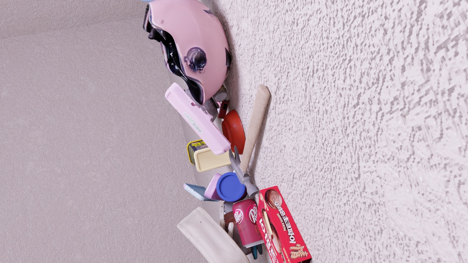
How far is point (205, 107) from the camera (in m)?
1.036
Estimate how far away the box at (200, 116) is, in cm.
82.4
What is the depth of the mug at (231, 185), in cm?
88.7
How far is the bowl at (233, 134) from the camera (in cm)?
87.5
